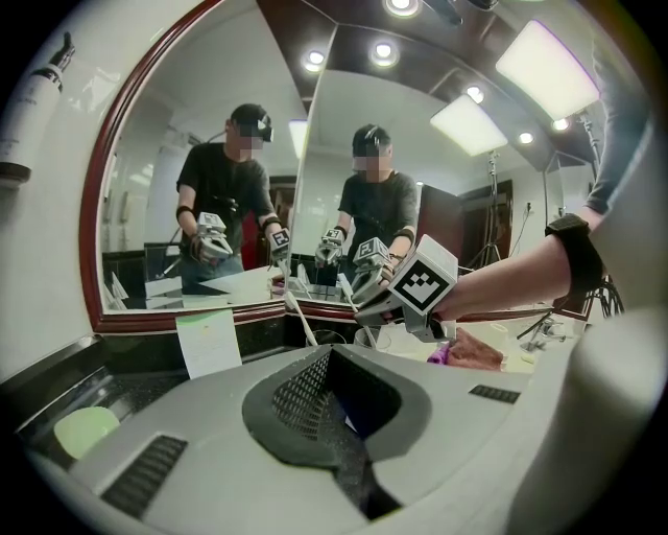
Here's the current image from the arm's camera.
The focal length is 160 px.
Q1. Estimate the extra distance from the camera to pixel <357, 334> compared with pixel <188, 319>.
A1. ~132mm

Q2. What is the true 3D distance from pixel <357, 371> to pixel <188, 319>?
A2. ~253mm

Q3. Along the viewing direction, how far away is pixel <270, 319>?
A3. ~323mm

Q4. Find which of pixel <302, 308> and pixel <357, 371> lies farther from the camera.
A4. pixel <302, 308>

Q5. So how far away from us is pixel <375, 319> in this picture?
A5. ~260mm

